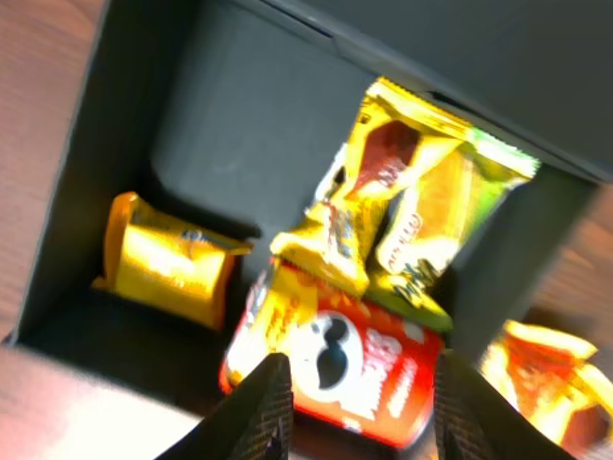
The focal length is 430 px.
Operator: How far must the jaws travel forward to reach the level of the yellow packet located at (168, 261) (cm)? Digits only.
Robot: 12.9
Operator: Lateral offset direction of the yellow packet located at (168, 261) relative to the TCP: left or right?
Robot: left
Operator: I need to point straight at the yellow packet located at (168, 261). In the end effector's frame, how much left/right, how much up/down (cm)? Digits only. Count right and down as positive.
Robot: -10.2, 4.1
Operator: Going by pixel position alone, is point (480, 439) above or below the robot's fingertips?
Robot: below
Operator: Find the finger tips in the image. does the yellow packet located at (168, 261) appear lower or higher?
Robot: higher
